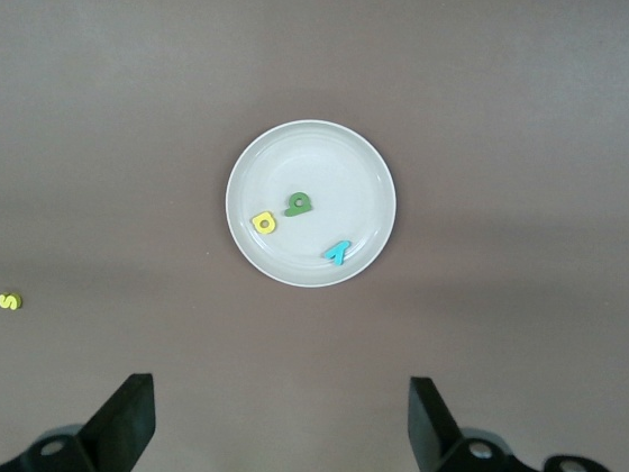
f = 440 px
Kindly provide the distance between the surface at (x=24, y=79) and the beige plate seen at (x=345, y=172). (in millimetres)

393 millimetres

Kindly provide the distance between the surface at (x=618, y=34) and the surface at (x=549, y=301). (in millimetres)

317 millimetres

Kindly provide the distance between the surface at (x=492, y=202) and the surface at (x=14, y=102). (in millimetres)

584 millimetres

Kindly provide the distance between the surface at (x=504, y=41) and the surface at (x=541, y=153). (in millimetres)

135 millimetres

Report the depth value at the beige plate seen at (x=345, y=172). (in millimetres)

513 millimetres

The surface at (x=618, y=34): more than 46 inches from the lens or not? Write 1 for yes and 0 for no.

0

